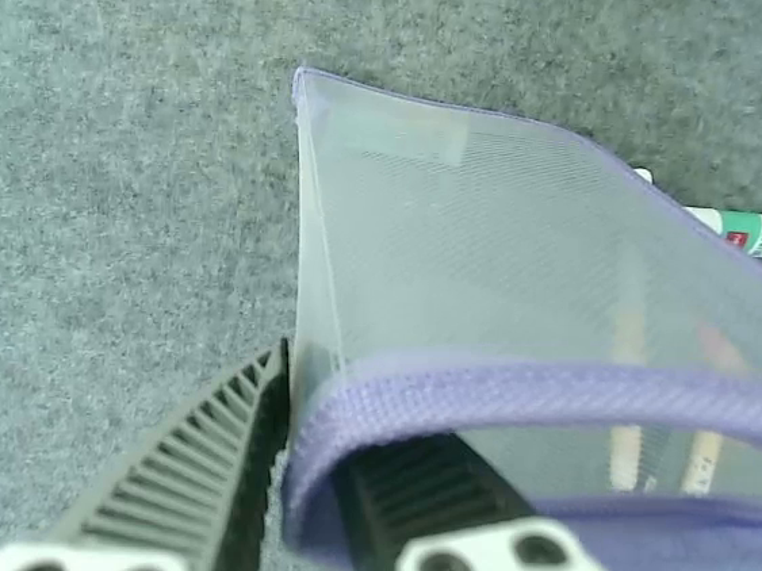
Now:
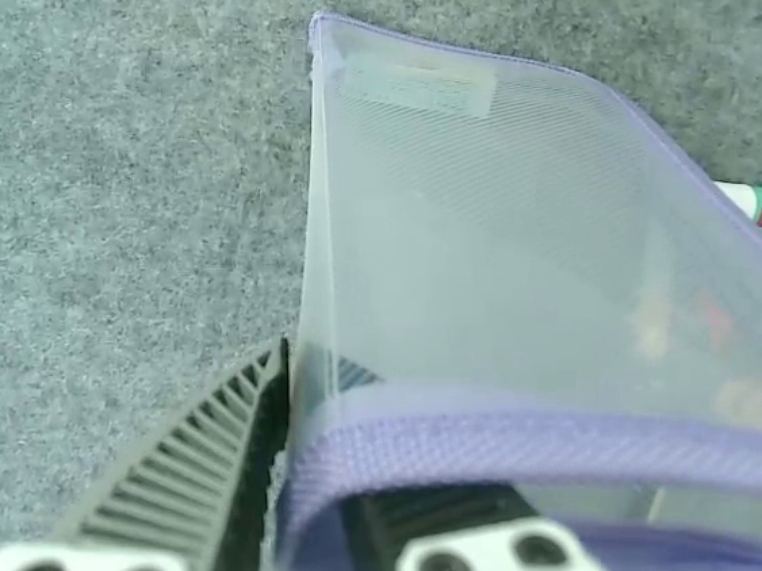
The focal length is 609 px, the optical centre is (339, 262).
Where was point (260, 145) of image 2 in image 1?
[256, 175]
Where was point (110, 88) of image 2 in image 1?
[115, 124]
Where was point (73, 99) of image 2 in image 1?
[81, 134]
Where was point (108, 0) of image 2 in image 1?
[114, 43]
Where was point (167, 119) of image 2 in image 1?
[168, 152]
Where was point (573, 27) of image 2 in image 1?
[547, 63]
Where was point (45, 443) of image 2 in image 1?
[51, 461]
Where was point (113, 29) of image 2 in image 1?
[118, 69]
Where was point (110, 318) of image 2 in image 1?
[114, 340]
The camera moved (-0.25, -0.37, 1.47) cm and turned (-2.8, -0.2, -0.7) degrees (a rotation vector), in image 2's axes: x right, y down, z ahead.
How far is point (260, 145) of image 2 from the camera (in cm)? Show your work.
Same point in image 1: (256, 175)
Lens distortion: small
With the camera's turn undone = (256, 175) rotated by (2.8, 0.2, 0.7) degrees = (259, 143)
Disparity in y = 143 - 145 = -2 px, too small to triangulate
Depth ≈ 26.0 cm
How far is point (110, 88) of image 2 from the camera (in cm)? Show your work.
Same point in image 1: (115, 124)
Lens distortion: small
With the camera's turn undone = (115, 124) rotated by (2.8, 0.2, 0.7) degrees = (117, 90)
Disparity in x = 117 - 110 = 7 px, too small to triangulate
Depth ≈ 25.8 cm
